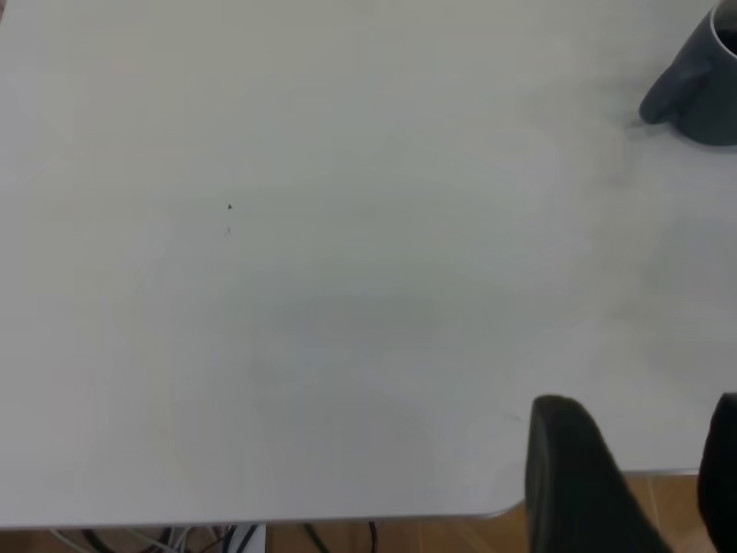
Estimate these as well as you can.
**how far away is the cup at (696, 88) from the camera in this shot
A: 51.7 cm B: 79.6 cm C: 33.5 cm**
A

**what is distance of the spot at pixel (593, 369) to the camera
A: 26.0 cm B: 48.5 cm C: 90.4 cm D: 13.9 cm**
B

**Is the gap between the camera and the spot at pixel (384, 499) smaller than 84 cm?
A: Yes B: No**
A

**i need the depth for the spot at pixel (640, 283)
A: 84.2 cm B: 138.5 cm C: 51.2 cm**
C

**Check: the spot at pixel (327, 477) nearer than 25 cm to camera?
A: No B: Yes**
A

